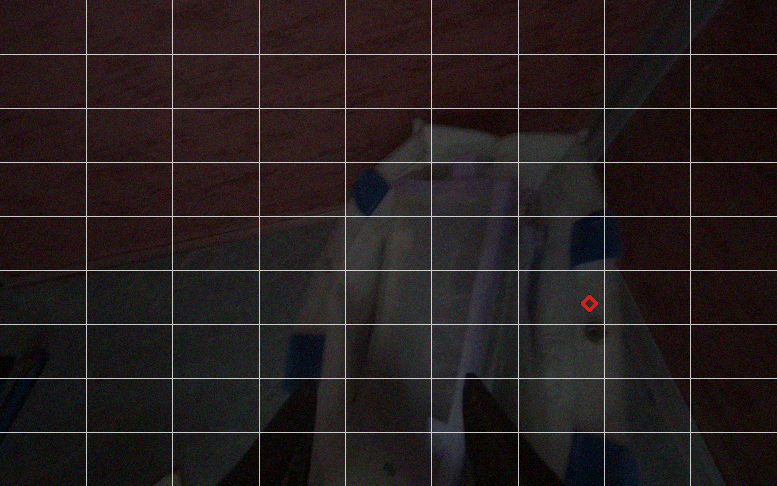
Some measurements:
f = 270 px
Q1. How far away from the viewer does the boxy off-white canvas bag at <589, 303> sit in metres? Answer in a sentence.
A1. That's 0.195 m.

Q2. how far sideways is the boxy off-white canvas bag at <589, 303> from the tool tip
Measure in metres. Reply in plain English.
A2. 0.147 m right to line up with the boxy off-white canvas bag at <589, 303>.

